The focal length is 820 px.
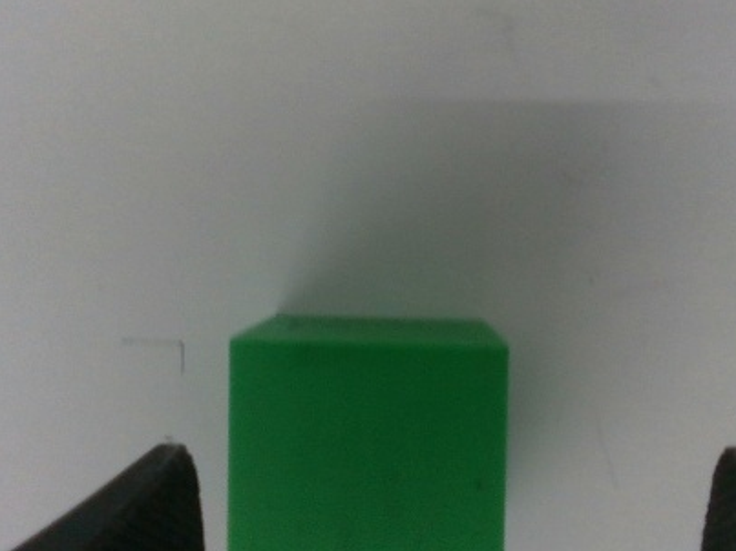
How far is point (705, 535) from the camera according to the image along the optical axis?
0.116 m

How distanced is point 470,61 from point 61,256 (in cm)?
10.2

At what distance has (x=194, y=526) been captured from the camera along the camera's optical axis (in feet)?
0.383

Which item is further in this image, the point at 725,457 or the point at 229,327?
the point at 229,327

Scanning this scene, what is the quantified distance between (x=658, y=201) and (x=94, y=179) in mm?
128

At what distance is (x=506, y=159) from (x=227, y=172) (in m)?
0.063

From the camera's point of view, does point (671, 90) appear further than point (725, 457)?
Yes

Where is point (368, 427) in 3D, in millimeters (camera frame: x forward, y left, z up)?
(145, 0, -27)

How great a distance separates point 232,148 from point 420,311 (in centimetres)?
5.6

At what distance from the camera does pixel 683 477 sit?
0.191 m

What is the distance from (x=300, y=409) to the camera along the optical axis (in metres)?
0.146

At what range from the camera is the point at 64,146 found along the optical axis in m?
0.189

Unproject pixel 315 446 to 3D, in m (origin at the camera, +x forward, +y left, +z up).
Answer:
(0.146, 0.009, -0.030)

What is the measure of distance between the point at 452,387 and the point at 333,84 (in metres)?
0.079

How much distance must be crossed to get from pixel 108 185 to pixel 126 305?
0.027 m

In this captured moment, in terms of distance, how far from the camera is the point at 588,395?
0.190 metres

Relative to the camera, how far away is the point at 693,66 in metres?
0.186

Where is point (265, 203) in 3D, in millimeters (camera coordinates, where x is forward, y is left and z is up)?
(190, 23, 16)

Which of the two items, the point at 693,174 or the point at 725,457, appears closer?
the point at 725,457

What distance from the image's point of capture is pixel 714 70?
186mm

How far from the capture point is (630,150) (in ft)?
0.615
